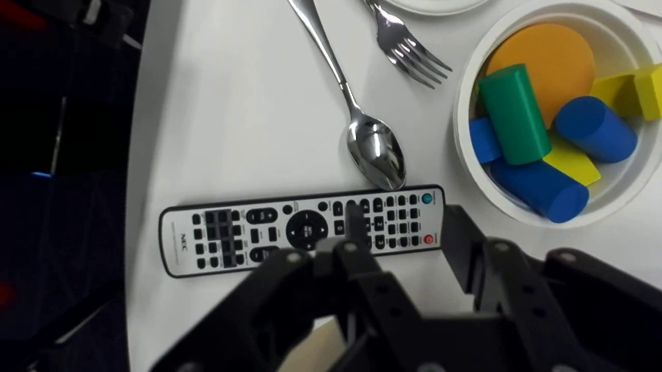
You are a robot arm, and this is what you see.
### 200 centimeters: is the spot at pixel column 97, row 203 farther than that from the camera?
no

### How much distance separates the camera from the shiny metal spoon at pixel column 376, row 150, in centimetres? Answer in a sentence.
The z-distance from the camera to the shiny metal spoon at pixel column 376, row 150 is 27.0 centimeters.

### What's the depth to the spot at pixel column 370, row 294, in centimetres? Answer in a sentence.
From the look of it, the spot at pixel column 370, row 294 is 9.4 centimeters from the camera.

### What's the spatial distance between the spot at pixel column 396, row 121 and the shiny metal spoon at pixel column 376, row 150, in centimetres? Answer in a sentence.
Between the spot at pixel column 396, row 121 and the shiny metal spoon at pixel column 376, row 150, the distance is 4.0 centimeters.

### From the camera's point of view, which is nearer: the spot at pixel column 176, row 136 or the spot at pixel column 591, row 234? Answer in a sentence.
Looking at the spot at pixel column 176, row 136 and the spot at pixel column 591, row 234, the camera sits closer to the spot at pixel column 176, row 136.

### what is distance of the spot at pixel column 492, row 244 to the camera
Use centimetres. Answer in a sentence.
The depth of the spot at pixel column 492, row 244 is 12.9 centimeters.

